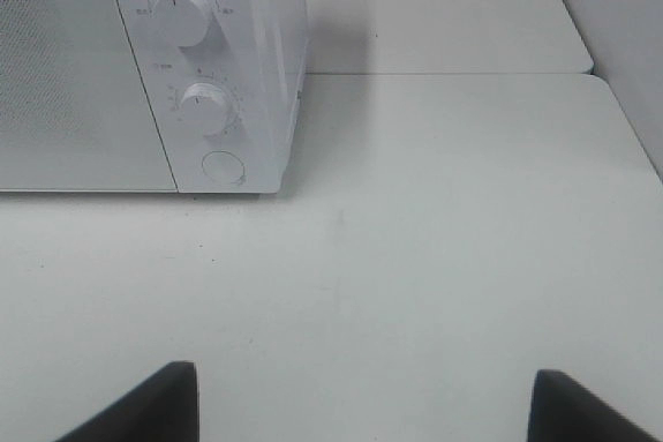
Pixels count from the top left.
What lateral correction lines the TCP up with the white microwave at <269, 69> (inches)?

2.8 in to the left

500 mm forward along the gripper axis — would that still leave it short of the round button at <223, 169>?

Nope

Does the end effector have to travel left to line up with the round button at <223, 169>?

Yep

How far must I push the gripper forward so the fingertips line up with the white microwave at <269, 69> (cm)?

37.8 cm

